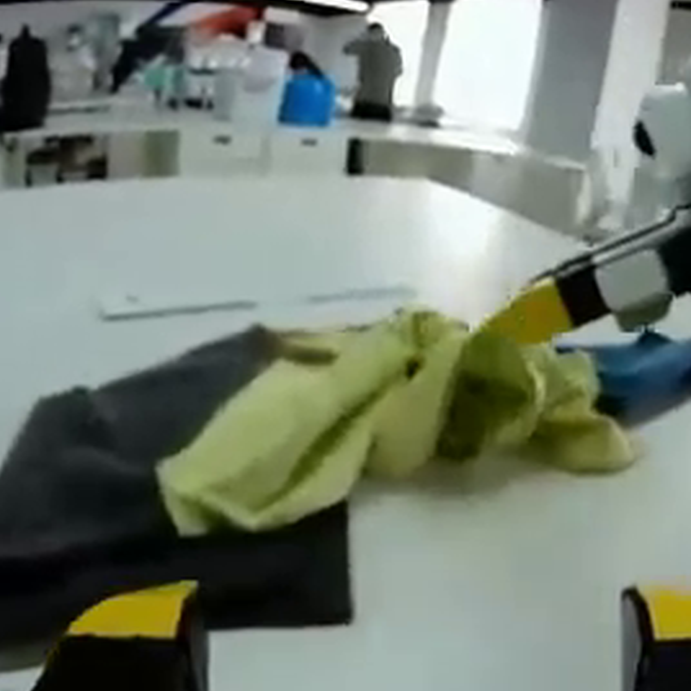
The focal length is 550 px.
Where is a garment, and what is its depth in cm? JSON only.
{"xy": [390, 398], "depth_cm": 27.2}
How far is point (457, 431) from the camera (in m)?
0.292
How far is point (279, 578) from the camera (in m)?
0.196
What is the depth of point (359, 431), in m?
0.260
